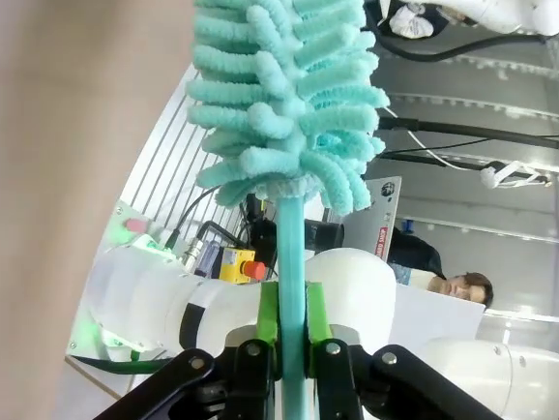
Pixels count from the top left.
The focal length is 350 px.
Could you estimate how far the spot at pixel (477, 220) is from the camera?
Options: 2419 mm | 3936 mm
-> 2419 mm
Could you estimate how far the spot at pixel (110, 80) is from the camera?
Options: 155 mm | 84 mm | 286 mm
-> 286 mm
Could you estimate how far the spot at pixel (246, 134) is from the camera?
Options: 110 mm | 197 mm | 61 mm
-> 110 mm
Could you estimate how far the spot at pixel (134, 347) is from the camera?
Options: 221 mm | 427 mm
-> 427 mm
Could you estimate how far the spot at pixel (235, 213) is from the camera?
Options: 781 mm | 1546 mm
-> 781 mm
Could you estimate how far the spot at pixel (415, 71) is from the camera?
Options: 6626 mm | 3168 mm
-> 3168 mm
